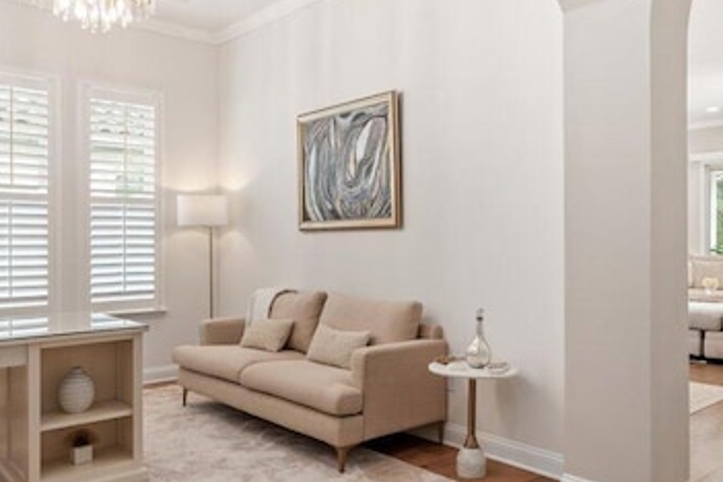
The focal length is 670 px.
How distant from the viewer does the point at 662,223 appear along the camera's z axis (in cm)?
271

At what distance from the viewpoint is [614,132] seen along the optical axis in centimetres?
278

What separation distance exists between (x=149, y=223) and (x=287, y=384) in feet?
8.91

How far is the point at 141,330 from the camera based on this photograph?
3.45 m

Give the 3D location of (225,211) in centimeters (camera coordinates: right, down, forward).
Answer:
(-116, -26, 590)

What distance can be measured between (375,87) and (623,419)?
2684 millimetres

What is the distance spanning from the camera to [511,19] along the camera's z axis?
3.57 metres

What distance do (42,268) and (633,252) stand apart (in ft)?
14.5

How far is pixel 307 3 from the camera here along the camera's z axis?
5104mm

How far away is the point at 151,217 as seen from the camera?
589cm

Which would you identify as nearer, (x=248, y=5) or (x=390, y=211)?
(x=390, y=211)

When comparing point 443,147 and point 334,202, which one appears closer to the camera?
point 443,147

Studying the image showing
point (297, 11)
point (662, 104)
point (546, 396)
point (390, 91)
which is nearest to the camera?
point (662, 104)

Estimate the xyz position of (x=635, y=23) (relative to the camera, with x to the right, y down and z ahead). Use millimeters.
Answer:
(1142, -904, 2697)

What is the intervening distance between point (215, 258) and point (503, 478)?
3708 millimetres

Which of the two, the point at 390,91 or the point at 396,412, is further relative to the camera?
the point at 390,91

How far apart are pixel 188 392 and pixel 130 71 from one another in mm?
2719

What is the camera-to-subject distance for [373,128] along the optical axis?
449cm

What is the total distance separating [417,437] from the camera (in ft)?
13.3

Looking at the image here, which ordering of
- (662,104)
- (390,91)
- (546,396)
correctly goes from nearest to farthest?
(662,104) < (546,396) < (390,91)

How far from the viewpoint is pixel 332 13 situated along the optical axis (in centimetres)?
487

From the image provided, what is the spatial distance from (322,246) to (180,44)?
8.05ft

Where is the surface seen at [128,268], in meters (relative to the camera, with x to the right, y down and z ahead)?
(-1.92, 0.23, 5.75)
